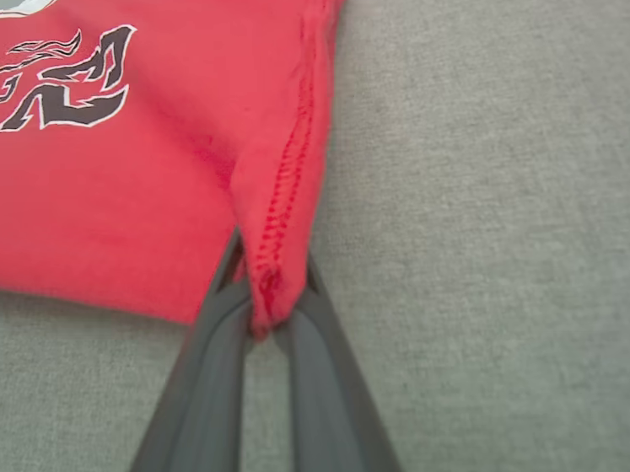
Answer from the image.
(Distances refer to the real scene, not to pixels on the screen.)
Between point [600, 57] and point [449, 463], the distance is 169 mm.
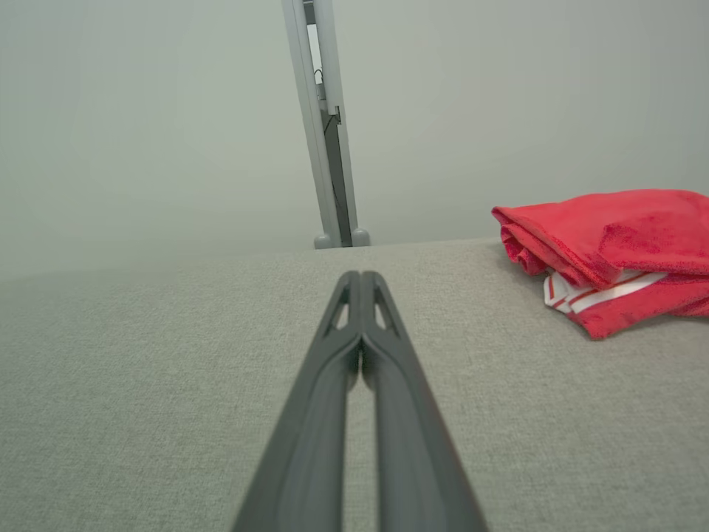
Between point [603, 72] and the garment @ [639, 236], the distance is 521 mm.
